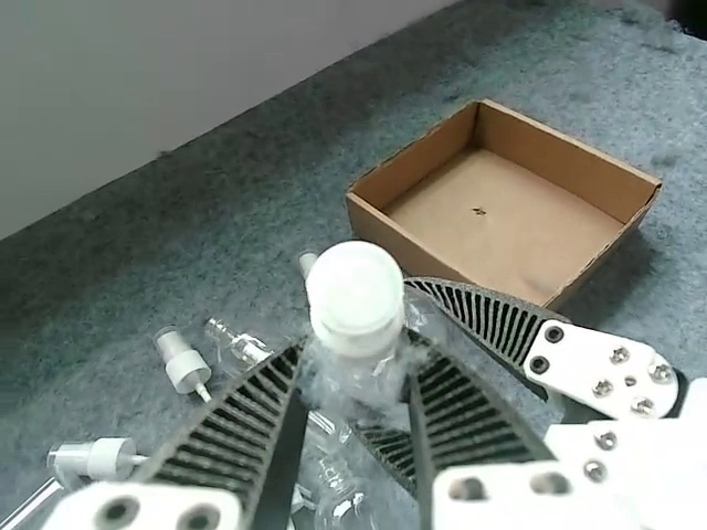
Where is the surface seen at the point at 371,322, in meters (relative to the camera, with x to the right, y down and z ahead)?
(0.004, 0.012, 0.101)

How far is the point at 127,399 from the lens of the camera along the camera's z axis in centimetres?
31.6

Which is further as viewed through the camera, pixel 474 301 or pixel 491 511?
pixel 474 301

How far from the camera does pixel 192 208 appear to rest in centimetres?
41.7

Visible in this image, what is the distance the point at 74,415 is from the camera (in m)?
0.312

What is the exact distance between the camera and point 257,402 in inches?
4.08

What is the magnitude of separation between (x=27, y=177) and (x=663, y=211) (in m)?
0.493

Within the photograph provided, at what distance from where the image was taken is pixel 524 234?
1.208 feet

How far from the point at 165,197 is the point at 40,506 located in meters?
0.245

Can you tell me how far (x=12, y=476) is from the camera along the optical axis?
0.292 metres

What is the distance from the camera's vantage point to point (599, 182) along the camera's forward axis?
367 millimetres

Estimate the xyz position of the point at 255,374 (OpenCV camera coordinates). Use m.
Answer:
(-0.022, 0.025, 0.112)

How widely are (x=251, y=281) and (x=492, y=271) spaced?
6.83 inches

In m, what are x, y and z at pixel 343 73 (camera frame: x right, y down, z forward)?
(-0.011, -0.201, 0.525)

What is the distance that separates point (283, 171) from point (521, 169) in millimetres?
202

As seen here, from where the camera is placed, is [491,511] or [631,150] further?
[631,150]

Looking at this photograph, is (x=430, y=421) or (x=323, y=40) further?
(x=323, y=40)

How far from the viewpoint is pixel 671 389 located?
0.425ft

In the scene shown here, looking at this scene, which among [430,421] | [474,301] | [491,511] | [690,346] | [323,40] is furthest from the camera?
[323,40]

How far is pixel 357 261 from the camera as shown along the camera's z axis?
10.1cm

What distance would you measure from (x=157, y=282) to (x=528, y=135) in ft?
1.007

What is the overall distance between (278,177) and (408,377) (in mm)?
347

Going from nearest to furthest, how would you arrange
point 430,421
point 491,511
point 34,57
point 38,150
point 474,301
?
point 491,511 < point 430,421 < point 474,301 < point 34,57 < point 38,150
